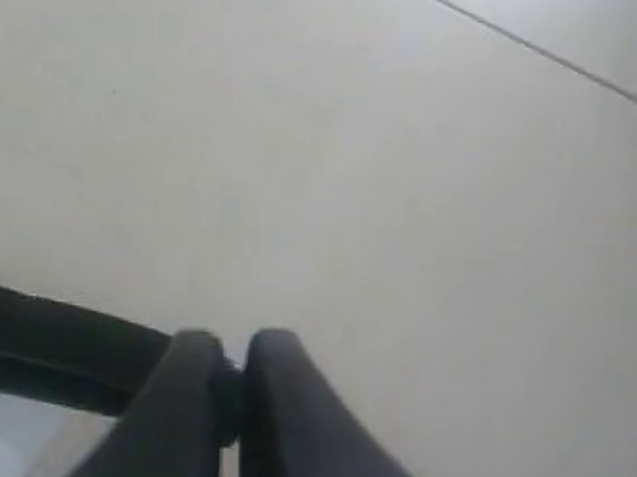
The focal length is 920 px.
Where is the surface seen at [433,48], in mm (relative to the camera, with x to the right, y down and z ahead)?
(72, -119, 579)

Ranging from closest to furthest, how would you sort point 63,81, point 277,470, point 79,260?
point 277,470
point 79,260
point 63,81

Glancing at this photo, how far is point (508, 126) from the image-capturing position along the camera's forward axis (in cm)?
56.3

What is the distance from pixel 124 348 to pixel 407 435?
238 millimetres

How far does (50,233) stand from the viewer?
0.443m

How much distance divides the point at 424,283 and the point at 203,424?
40.6 centimetres

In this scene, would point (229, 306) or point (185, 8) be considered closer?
point (229, 306)

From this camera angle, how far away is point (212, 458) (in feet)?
0.294

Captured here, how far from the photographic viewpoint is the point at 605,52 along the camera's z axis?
621 mm

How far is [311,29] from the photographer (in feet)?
1.832

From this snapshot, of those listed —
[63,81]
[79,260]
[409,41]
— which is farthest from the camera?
[409,41]

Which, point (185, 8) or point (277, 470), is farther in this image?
point (185, 8)

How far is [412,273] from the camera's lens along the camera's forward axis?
19.38 inches

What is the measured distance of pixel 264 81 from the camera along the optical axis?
524 millimetres

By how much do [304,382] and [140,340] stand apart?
5.70 inches

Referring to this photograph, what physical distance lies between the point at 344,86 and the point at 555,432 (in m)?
0.221

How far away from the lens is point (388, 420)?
17.68 inches

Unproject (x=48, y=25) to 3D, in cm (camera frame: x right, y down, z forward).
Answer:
(-15.1, -11.9, 50.0)

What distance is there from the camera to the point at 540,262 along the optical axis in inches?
20.48

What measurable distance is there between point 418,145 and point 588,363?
14.8 cm

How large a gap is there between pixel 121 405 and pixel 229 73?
12.26 inches

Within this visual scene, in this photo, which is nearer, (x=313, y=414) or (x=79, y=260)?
(x=313, y=414)

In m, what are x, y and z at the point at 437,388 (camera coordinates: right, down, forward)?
(0.058, 0.073, 0.465)
